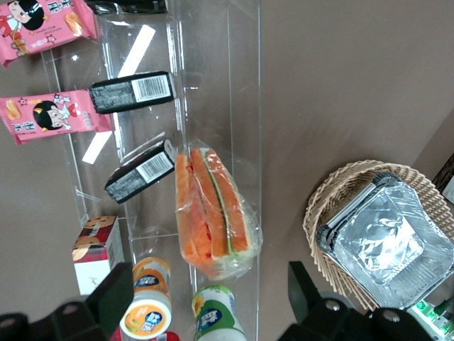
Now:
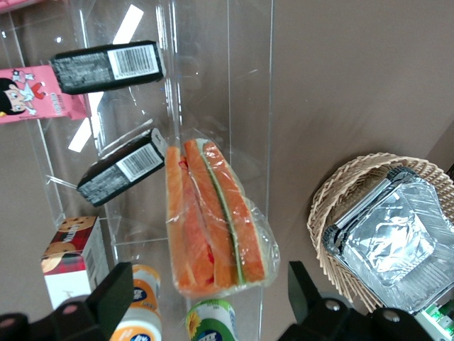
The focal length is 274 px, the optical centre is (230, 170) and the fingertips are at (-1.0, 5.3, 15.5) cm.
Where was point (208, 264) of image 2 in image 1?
[206, 240]
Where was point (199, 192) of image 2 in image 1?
[201, 188]
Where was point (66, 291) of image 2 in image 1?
[91, 278]
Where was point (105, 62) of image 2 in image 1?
[129, 89]
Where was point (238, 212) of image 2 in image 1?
[231, 203]
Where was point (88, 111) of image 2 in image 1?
[112, 126]
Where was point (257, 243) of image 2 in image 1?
[244, 224]
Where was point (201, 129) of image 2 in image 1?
[205, 140]
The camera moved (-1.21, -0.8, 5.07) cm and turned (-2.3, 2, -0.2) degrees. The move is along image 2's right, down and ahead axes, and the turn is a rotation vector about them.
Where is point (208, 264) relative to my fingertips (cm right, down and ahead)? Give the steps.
In image 1: (206, 240)
Lens distortion: small
Without the rotation = (206, 240) rotated by (2.3, -2, 0.2) degrees = (196, 229)
Disparity in y = 229 - 264 = -35 px
Pixels from centre = 229 - 170 = 59 px
Depth = (focal length * move down - pixels from centre * move ahead) / disparity = (274 * (-0.8) - 59 * 5.07) / (-35) = (-219.2 - 299.13) / (-35) = -518.33 / (-35) = 14.8 cm
Right of the camera = (x - centre x) * depth / focal length = (208 - 230) * 14.8 / 274 = -1.2 cm
Down from the camera = (y - centre y) * depth / focal length = (264 - 170) * 14.8 / 274 = 5.1 cm
From the fingertips = (right, down, depth) - fingertips = (-1.2, 5.1, 14.8) - (-1.0, 5.3, 15.5) = (-0.2, -0.2, -0.7) cm
Would the fingertips close on that exact spot? yes
